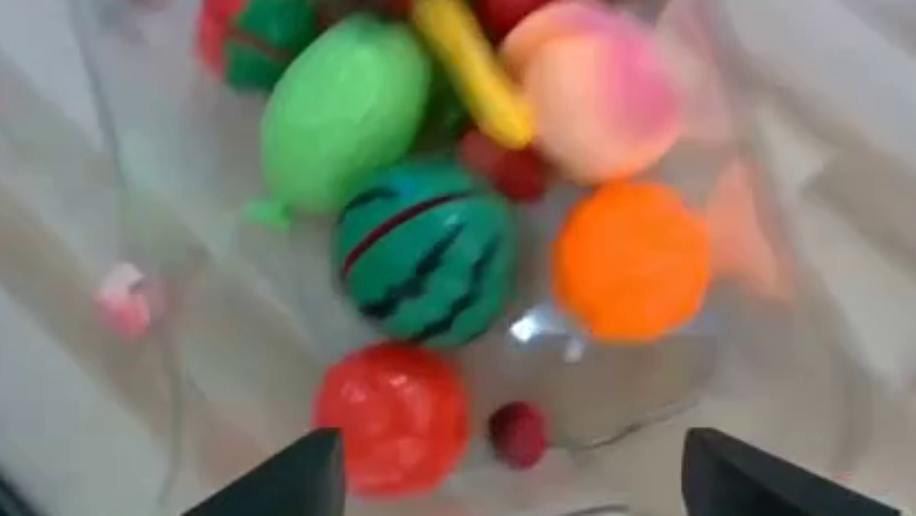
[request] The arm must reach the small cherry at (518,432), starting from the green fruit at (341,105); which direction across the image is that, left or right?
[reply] right
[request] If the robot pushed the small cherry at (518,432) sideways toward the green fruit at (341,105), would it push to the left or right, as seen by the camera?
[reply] left
